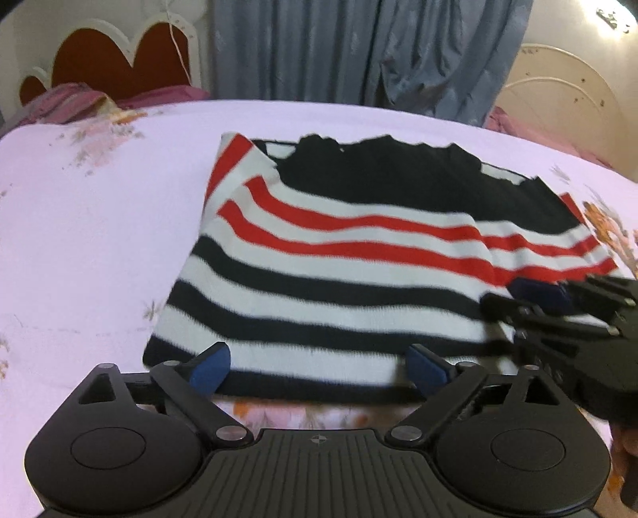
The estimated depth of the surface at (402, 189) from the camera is 11.3 in.
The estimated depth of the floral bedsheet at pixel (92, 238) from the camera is 8.7 in.
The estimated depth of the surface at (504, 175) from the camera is 13.4 in.
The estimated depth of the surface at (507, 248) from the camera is 9.6 in.
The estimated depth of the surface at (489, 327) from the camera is 6.8 in.
